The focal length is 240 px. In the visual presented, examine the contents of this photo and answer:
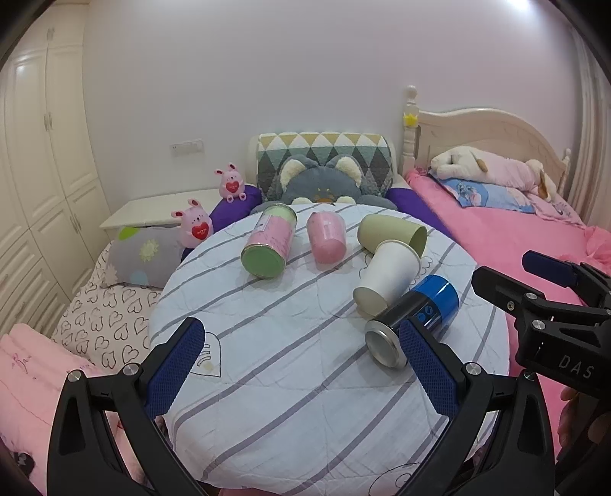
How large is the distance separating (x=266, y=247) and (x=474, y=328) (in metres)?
0.310

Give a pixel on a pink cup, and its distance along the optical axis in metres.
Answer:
(327, 237), 0.350 metres

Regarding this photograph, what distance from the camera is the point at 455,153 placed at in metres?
0.982

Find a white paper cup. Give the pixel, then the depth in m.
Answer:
(386, 278), 0.267 m

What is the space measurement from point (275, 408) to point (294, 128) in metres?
1.245

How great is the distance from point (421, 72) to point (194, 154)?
1389mm

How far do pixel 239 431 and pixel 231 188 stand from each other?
89.9 centimetres

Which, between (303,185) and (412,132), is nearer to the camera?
(303,185)

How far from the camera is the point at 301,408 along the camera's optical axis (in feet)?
0.629

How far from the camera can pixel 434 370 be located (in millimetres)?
72

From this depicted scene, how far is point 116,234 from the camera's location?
114.4 cm

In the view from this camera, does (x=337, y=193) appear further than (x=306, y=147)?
No

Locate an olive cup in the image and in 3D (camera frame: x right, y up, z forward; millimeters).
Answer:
(393, 232), at (138, 28, 331)

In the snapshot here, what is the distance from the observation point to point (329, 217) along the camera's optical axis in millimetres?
376

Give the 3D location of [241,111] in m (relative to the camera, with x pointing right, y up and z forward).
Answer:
(-0.319, 0.758, 1.085)

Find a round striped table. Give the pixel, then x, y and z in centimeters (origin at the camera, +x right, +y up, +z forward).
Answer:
[290, 381], at (-1.1, -13.4, 21.7)

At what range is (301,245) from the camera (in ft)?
1.369

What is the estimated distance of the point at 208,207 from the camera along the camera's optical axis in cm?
116.7

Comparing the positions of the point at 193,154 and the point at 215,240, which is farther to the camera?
the point at 193,154

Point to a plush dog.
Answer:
(496, 168)

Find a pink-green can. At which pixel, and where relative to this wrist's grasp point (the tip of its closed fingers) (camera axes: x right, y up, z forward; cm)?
(269,244), offset (-4.3, 4.5, 19.2)

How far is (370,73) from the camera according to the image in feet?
2.986

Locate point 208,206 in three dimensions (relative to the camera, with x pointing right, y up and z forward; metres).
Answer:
(-0.491, 0.238, 1.167)
